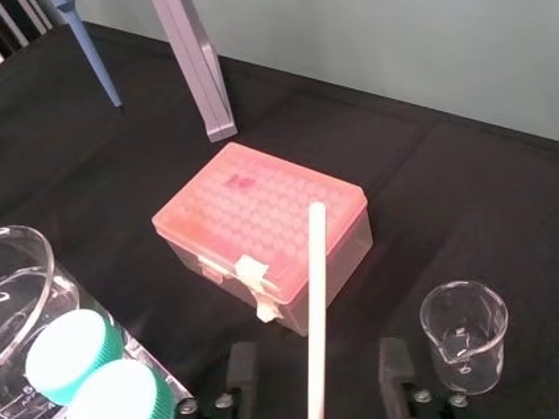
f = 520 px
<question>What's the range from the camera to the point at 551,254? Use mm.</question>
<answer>306 millimeters.</answer>
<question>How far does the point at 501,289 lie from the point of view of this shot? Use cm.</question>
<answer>30.2 centimeters.</answer>
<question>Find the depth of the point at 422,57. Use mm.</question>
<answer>753 millimeters.</answer>
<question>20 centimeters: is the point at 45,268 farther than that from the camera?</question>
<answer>Yes.</answer>
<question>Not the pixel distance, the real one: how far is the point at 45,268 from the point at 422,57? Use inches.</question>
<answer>25.3 inches.</answer>
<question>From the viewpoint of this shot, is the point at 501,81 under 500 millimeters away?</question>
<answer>No.</answer>
